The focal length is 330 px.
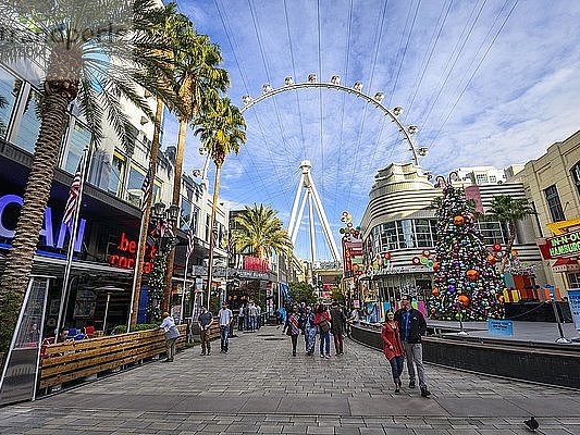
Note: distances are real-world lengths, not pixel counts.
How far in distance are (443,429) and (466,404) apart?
146cm

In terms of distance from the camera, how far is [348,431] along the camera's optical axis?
15.3ft

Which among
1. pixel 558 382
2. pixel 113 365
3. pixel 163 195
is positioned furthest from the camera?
pixel 163 195

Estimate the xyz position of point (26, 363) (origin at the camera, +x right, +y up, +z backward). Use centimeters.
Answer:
(-535, -298, -673)

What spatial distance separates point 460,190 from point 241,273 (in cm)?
1912

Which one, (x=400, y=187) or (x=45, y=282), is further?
(x=400, y=187)

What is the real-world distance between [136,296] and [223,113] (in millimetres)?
14271

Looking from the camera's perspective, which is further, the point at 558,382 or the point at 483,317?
the point at 483,317

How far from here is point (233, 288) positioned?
37.9 m

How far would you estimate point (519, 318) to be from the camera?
20576 millimetres

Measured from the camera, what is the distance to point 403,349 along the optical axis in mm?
6883

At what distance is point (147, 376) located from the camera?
29.6 feet

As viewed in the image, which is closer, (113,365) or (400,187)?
(113,365)

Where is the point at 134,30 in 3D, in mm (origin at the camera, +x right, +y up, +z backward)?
(-4981, 5985, -10545)

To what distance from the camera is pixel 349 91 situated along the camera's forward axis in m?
40.3

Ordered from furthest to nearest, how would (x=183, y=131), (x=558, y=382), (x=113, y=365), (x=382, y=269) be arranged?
(x=382, y=269) → (x=183, y=131) → (x=113, y=365) → (x=558, y=382)

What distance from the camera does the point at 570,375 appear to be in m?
6.47

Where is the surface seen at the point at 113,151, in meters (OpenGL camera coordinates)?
(-9.56, 3.57, -17.88)

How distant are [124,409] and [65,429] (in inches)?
43.6

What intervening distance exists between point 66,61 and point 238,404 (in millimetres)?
9646

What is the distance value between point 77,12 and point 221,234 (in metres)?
28.5

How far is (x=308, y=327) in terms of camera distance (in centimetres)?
1320

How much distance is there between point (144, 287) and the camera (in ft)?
73.5
